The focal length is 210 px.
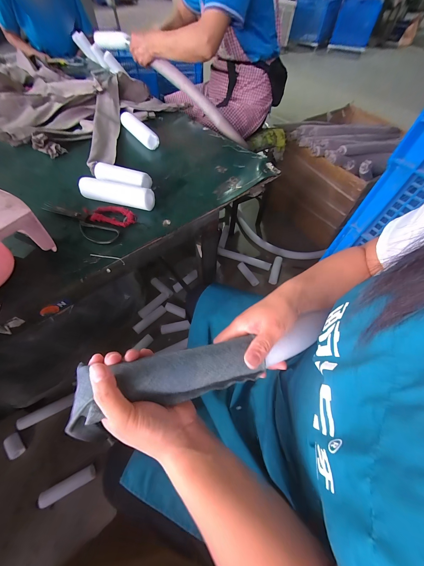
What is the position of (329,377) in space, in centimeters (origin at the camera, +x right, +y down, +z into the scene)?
(11.2, 9.1, 20.2)

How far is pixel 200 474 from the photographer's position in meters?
0.202

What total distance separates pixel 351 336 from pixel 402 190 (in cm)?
35.2

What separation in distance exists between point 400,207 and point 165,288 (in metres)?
0.989

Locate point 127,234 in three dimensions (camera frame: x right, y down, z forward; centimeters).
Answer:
(-17.7, -10.1, 43.9)

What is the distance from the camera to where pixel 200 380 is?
0.744 feet

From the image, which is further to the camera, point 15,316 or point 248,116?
point 248,116

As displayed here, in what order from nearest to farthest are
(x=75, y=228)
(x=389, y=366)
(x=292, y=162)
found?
(x=389, y=366) < (x=75, y=228) < (x=292, y=162)

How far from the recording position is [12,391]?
823 millimetres

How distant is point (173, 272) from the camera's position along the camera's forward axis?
110.9 centimetres

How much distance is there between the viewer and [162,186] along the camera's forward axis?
54.0 cm

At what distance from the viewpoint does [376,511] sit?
0.125m

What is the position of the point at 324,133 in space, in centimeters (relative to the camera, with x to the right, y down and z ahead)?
(58.2, -76.7, 108.7)

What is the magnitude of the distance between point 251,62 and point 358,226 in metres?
0.831

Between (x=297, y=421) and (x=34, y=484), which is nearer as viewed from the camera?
(x=297, y=421)

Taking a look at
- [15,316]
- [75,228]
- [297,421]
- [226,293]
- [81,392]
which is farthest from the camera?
[226,293]

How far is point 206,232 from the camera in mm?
546

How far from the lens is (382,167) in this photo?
106.1 centimetres

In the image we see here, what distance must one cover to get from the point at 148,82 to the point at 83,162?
1.940 meters

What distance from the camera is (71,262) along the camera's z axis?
39.9cm

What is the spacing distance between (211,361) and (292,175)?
52.78 inches

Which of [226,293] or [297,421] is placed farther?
[226,293]

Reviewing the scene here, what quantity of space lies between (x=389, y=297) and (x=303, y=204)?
126.5 centimetres
